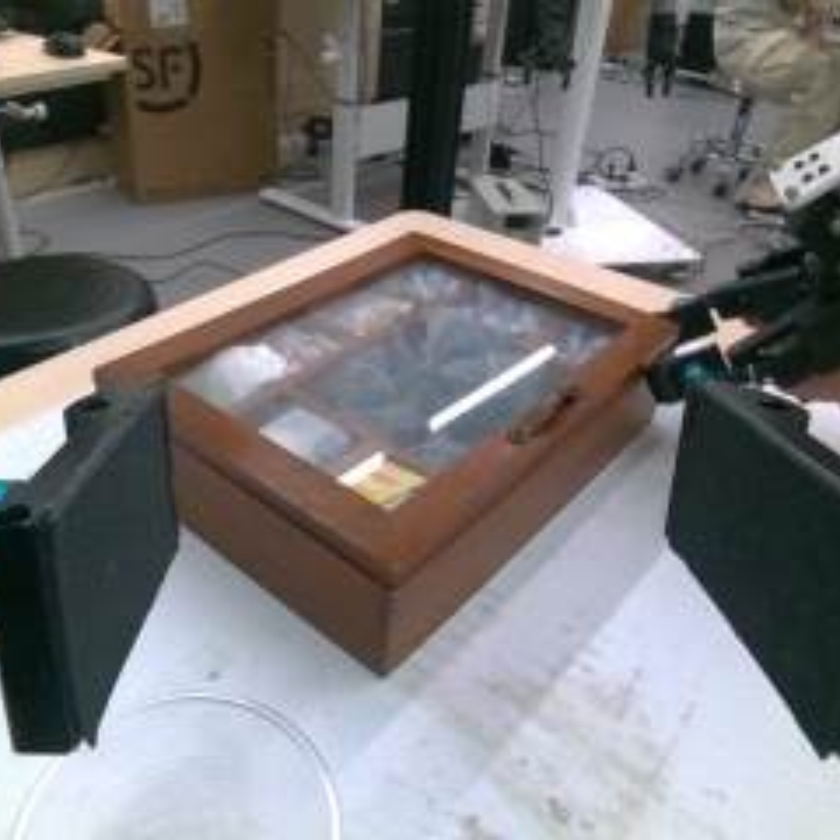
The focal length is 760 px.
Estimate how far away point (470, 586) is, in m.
0.33
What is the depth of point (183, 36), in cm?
236.5
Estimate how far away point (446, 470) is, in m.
0.32
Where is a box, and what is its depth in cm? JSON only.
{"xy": [194, 148], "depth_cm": 257.9}
